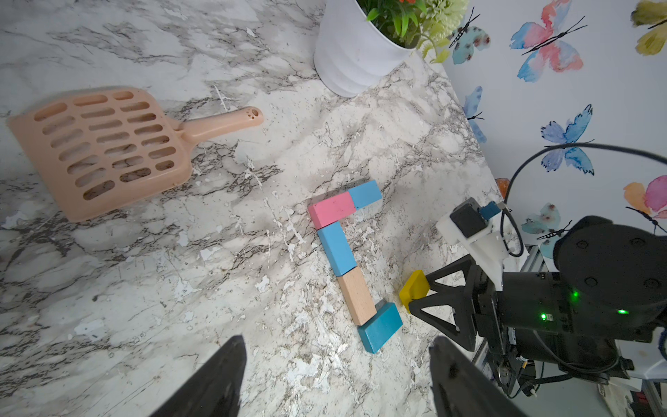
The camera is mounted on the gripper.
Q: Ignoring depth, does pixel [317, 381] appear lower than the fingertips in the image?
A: yes
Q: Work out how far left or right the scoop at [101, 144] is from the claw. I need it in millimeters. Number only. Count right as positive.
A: -186
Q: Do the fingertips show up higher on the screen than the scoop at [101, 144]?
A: no
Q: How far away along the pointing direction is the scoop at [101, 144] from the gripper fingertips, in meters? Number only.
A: 0.126
